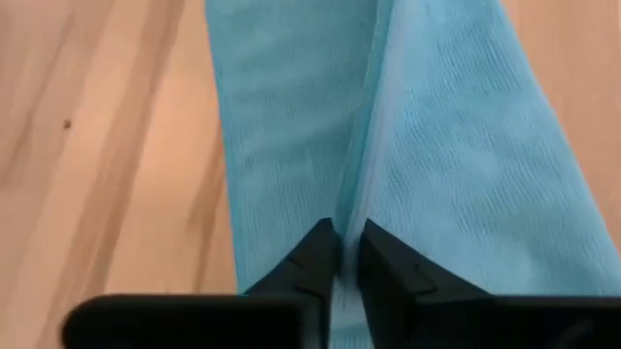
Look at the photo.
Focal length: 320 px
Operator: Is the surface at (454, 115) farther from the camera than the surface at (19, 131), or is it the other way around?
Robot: the surface at (19, 131)
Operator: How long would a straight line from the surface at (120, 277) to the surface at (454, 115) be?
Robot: 17.4 centimetres
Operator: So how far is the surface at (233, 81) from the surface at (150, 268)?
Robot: 10.1 centimetres
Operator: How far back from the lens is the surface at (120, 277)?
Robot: 14.9 centimetres
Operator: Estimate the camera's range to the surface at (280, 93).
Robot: 15.9 centimetres
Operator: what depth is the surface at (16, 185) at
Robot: 16.6 centimetres
